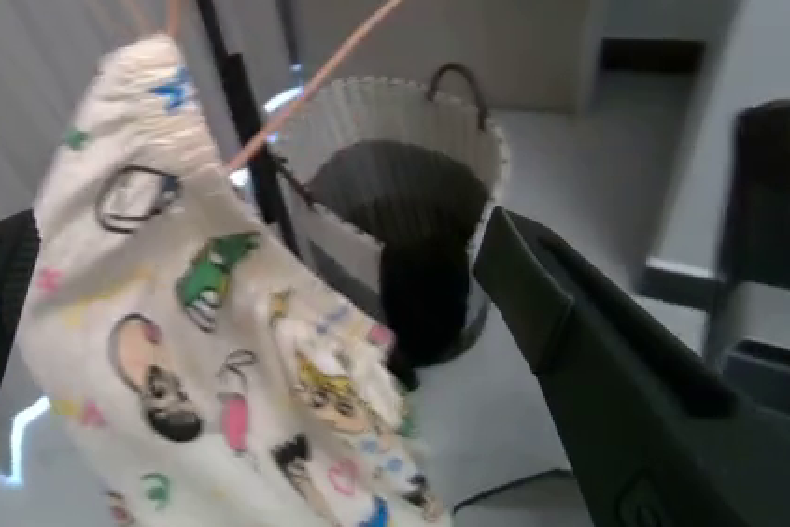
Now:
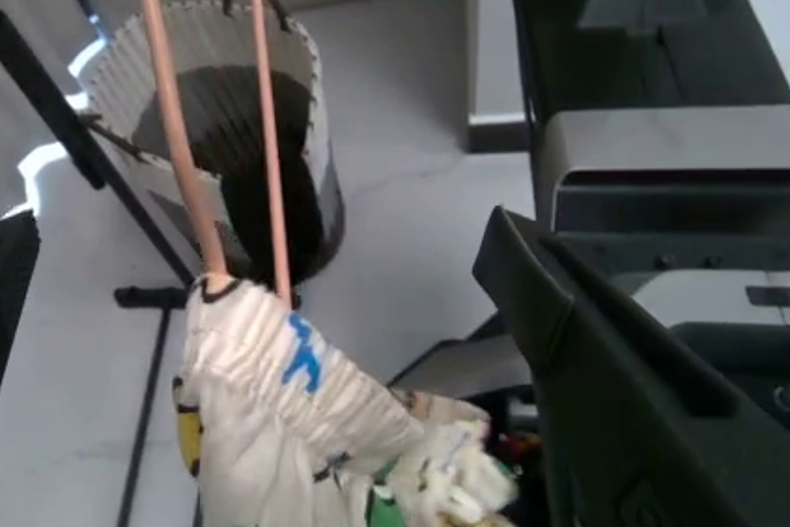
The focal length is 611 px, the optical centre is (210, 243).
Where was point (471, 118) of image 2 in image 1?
[651, 260]
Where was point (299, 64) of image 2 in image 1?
[486, 163]
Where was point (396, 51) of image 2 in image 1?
[588, 173]
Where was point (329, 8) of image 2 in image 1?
[532, 114]
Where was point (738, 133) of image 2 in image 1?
out of view
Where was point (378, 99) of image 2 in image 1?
[555, 215]
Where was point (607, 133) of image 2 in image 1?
out of view
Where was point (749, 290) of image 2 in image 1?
out of view
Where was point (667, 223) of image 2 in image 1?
out of view
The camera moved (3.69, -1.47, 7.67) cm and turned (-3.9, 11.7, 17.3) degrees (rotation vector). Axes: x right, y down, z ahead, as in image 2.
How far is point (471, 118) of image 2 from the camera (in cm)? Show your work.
Match in image 1: (651, 260)
Lens distortion: small
Without the rotation = (651, 260) rotated by (3.9, -11.7, -17.3) degrees = (469, 119)
Parallax in x = 469 - 471 = -2 px, too small to triangulate
Depth by eye ~ 119.9 cm
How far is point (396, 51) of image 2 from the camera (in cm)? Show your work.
Match in image 1: (588, 173)
Lens distortion: small
Without the rotation = (588, 173) rotated by (3.9, -11.7, -17.3) degrees = (399, 56)
Parallax in y = 56 - 51 = 5 px, too small to triangulate
Depth by eye ~ 145.5 cm
